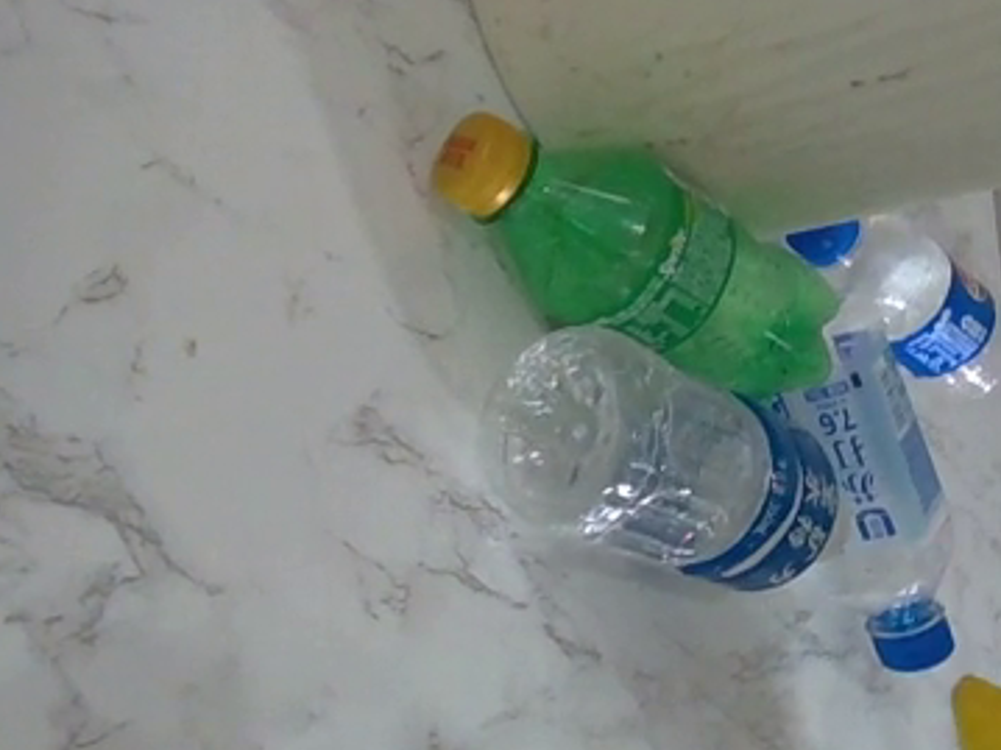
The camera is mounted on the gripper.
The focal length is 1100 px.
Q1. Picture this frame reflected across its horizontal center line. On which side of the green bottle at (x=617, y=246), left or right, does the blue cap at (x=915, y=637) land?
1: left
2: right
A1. 2

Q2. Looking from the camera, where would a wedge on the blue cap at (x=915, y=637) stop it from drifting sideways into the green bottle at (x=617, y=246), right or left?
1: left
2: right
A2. 1

